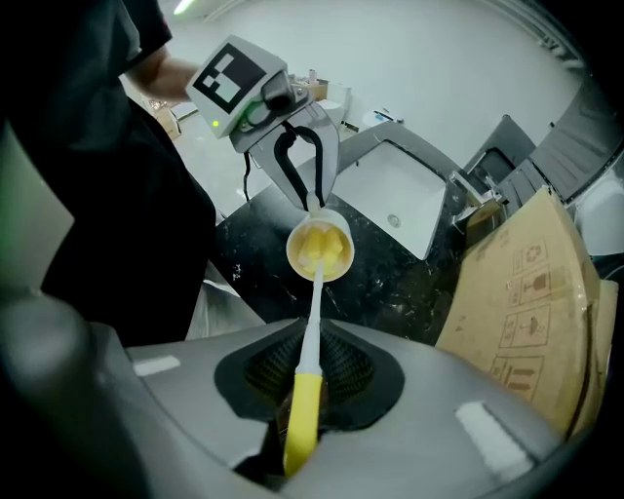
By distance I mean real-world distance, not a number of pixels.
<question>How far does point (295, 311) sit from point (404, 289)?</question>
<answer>21 centimetres</answer>
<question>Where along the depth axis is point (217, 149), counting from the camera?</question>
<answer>161 centimetres</answer>
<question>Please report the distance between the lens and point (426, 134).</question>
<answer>142 centimetres</answer>
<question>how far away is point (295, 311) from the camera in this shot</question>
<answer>23 centimetres</answer>
